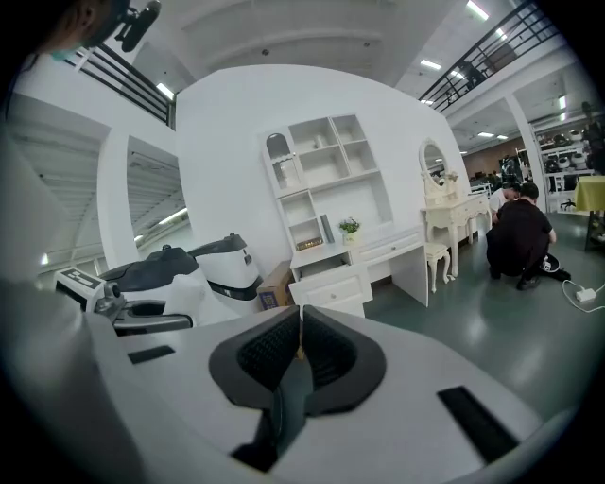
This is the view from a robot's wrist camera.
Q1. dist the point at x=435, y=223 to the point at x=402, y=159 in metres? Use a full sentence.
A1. The point at x=435, y=223 and the point at x=402, y=159 sit about 0.85 m from each other.

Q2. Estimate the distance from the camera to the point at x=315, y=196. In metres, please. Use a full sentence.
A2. The estimated depth of the point at x=315, y=196 from the camera is 1.43 m.

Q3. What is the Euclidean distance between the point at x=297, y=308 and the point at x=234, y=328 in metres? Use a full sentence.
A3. The point at x=297, y=308 and the point at x=234, y=328 are 0.05 m apart.

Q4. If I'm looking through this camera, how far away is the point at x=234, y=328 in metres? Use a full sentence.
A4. From the lens, the point at x=234, y=328 is about 0.06 m away.

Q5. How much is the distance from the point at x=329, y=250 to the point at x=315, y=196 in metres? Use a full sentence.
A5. The 3D distance between the point at x=329, y=250 and the point at x=315, y=196 comes to 0.68 m.

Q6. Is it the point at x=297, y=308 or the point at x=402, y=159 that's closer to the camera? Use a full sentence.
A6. The point at x=297, y=308 and the point at x=402, y=159 differ in depth, and the closer of them is the point at x=297, y=308.

